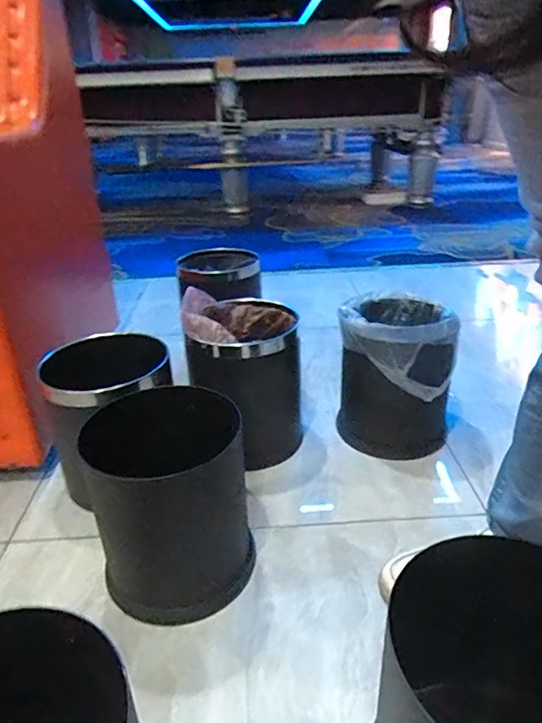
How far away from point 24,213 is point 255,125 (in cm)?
182.5

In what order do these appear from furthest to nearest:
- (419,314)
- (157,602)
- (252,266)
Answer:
(252,266) → (419,314) → (157,602)

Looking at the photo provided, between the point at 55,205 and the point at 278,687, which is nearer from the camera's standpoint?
the point at 278,687

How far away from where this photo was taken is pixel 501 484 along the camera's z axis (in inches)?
26.33

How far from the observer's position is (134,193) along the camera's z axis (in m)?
2.504

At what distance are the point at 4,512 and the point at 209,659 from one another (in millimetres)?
474

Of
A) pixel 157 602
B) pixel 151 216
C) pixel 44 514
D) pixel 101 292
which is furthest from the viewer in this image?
pixel 151 216

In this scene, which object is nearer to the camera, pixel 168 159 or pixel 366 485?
pixel 366 485

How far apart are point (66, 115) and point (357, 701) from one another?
1.219 metres

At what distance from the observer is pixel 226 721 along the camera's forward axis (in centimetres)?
58.1

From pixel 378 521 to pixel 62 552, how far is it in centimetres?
51.8

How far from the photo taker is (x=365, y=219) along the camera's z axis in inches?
111.20

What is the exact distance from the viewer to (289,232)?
2628mm

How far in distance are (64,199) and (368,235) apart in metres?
1.742

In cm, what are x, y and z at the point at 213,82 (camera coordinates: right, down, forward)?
(-26.0, -125.4, 224.3)

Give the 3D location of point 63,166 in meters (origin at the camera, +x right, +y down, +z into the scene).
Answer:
(-0.473, -0.444, 1.135)

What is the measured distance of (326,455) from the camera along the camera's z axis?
1.003 metres

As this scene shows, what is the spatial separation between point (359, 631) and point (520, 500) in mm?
269

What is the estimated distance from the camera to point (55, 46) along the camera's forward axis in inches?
41.50

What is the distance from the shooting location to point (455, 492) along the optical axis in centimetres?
90.0

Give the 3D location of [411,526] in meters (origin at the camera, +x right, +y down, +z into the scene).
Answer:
(0.235, 0.275, 0.846)

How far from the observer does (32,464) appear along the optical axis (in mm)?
968

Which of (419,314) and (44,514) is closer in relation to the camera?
(44,514)
